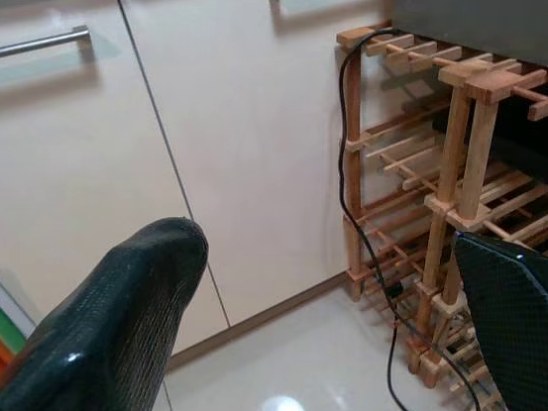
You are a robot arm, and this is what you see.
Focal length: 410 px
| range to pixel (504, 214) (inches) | 20 |
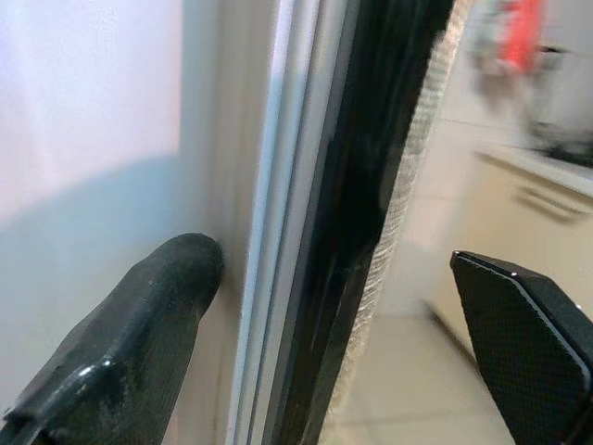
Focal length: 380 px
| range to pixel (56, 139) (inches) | 4 |
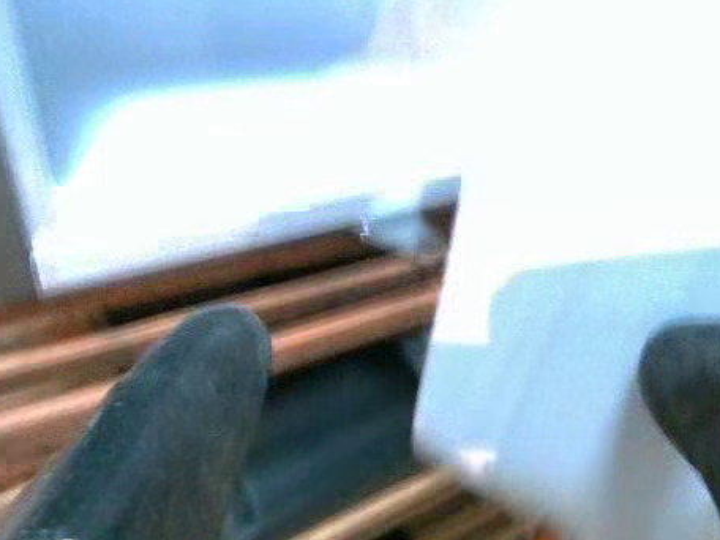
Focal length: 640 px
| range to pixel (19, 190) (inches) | 10 |
